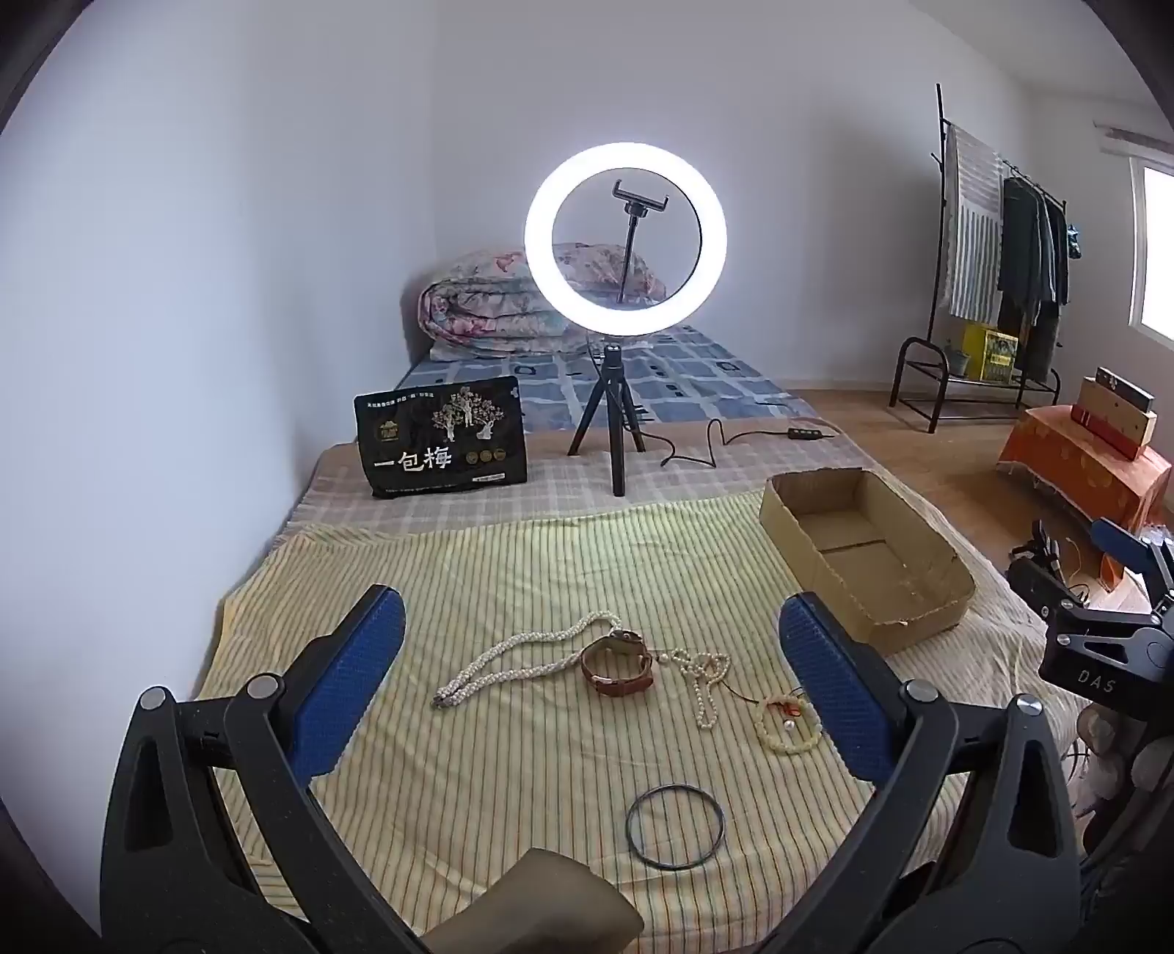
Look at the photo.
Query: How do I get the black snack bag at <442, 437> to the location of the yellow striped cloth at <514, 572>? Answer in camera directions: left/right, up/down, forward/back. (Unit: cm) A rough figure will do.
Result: 12 centimeters right; 15 centimeters down; 13 centimeters back
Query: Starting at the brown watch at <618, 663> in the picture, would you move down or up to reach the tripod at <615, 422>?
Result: Up
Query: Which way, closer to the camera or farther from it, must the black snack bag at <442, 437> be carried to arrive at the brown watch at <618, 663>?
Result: Closer
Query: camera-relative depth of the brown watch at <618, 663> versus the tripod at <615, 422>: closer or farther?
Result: Closer
